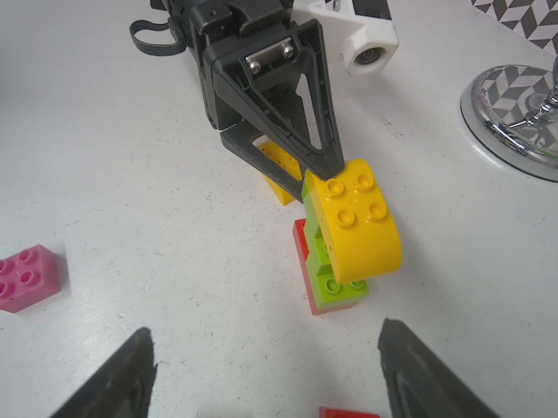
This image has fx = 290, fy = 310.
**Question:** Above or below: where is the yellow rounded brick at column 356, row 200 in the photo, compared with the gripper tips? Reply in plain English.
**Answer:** The yellow rounded brick at column 356, row 200 appears above the gripper tips in the photo.

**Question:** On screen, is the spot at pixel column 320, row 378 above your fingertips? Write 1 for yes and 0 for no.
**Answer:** 0.

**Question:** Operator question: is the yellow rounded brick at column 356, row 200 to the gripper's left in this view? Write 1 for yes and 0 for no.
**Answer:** 0

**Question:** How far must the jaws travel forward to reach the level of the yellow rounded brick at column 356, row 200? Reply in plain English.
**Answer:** The approach depth from the fingertips to the yellow rounded brick at column 356, row 200 is about 6.4 cm.

